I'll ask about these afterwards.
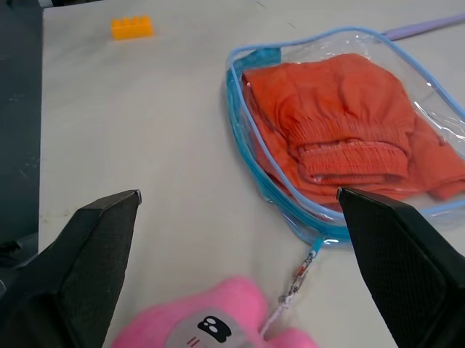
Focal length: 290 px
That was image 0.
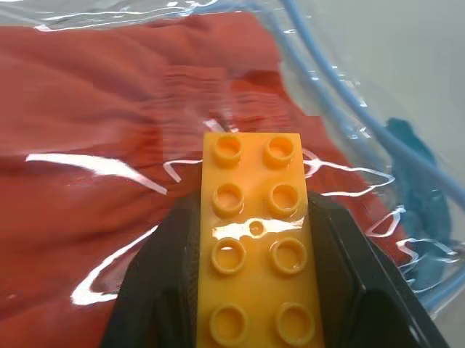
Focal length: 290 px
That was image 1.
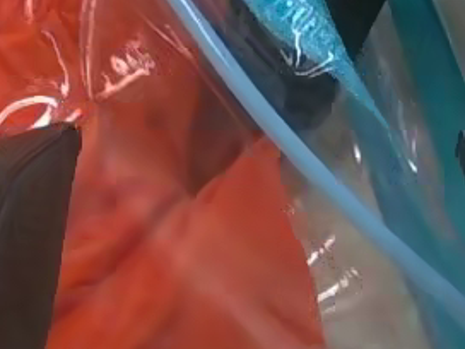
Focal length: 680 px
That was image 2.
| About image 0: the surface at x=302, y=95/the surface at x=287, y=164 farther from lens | the surface at x=302, y=95 |
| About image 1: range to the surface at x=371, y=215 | 106 millimeters |
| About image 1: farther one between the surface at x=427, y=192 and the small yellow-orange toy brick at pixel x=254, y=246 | the surface at x=427, y=192 |
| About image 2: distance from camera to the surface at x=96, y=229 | 149 millimeters |
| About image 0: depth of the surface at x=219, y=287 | 164 millimeters |
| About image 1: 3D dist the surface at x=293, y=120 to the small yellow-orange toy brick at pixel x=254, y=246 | 65 millimeters |
